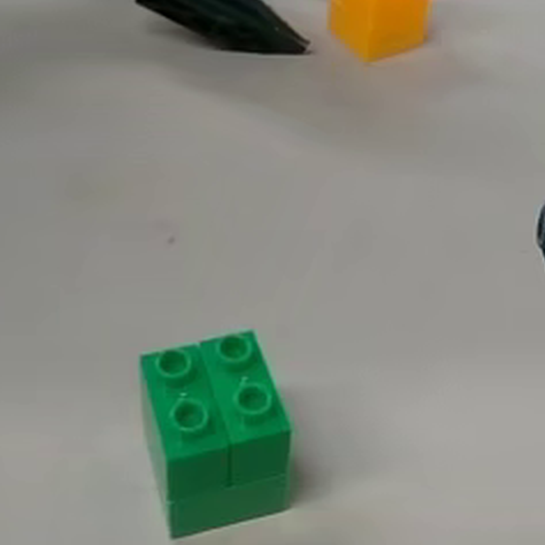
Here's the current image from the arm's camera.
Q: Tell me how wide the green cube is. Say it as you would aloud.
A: Thirty-three millimetres
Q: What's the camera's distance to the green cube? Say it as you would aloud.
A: Two hundred twelve millimetres
